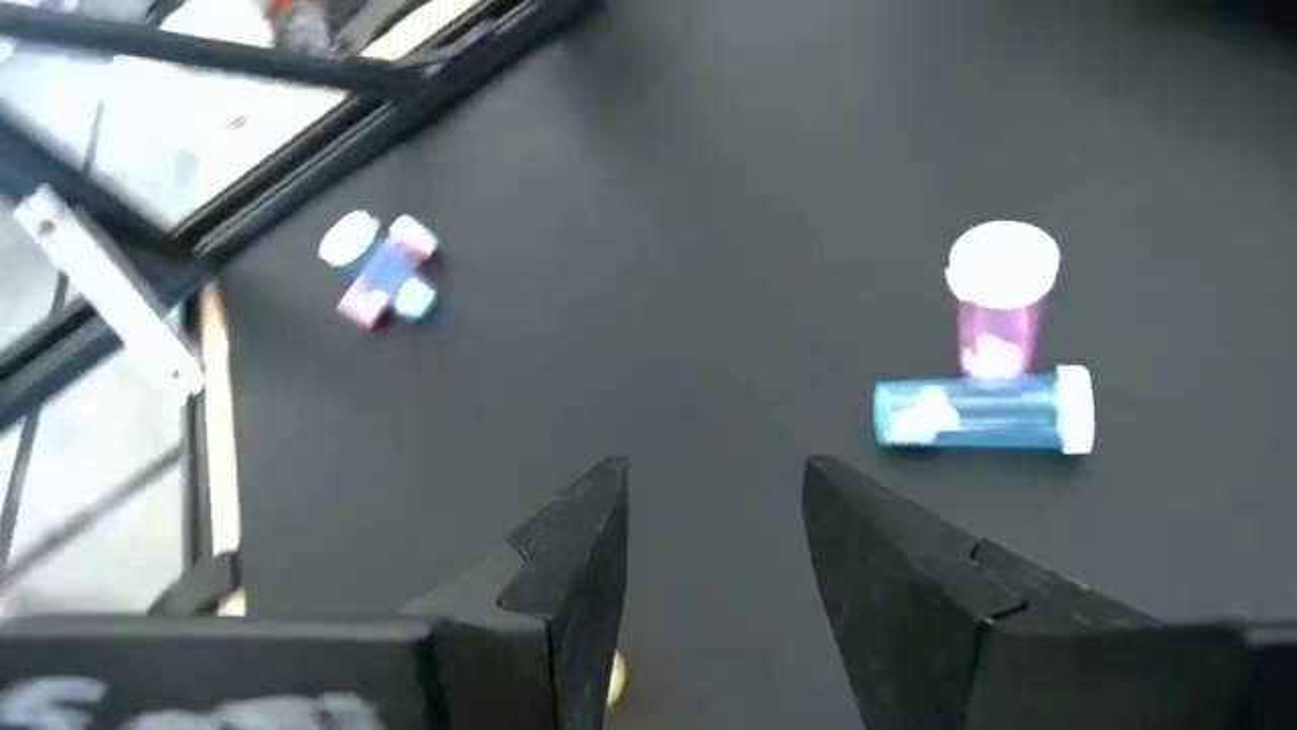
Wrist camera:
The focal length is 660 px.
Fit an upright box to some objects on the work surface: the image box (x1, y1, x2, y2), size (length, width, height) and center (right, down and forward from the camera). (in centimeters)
1. small pink bottle: [946, 221, 1060, 377], [2.7, 2.3, 6.1], [11.1, -1.4, 20.6] cm

